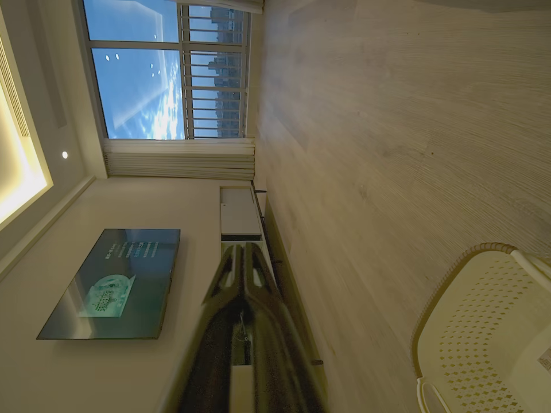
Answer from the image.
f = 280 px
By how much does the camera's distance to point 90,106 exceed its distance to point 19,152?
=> 2.3 ft.
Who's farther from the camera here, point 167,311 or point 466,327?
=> Point 167,311.
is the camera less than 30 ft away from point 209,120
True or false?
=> True.
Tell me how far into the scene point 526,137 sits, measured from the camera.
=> 1.7 ft.
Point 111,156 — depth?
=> 12.7 ft.
